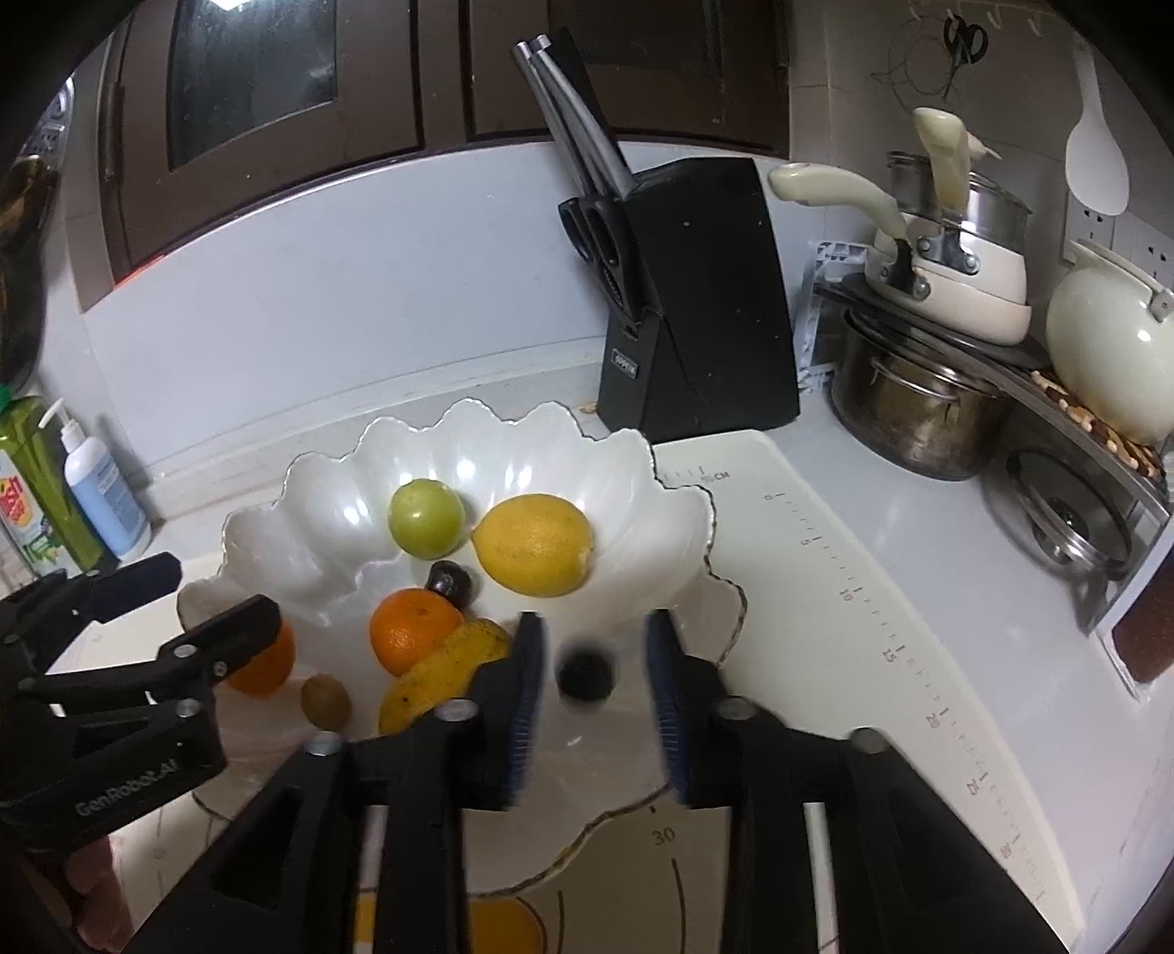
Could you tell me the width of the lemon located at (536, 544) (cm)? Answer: 6.2
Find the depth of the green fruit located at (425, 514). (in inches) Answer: 9.8
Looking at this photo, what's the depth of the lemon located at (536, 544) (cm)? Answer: 21.8
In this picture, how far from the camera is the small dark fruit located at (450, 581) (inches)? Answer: 9.1
